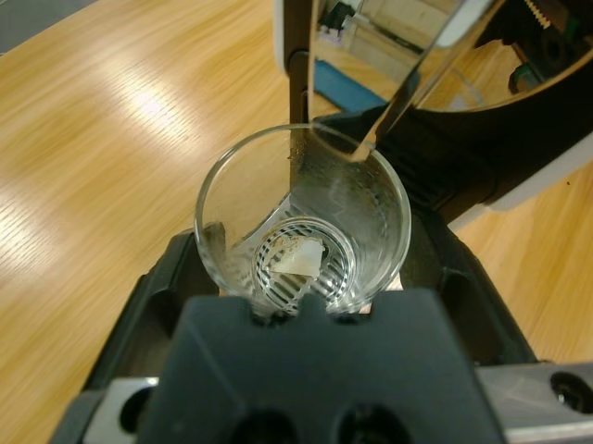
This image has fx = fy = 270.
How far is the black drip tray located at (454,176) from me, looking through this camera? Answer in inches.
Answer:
about 3.7 inches
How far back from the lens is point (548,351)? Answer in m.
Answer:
about 0.188 meters
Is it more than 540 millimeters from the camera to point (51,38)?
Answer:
no
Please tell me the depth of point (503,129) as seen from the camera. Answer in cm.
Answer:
about 7.4 centimeters
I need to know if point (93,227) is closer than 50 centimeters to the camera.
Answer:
yes
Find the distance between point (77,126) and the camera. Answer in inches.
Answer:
about 8.9 inches
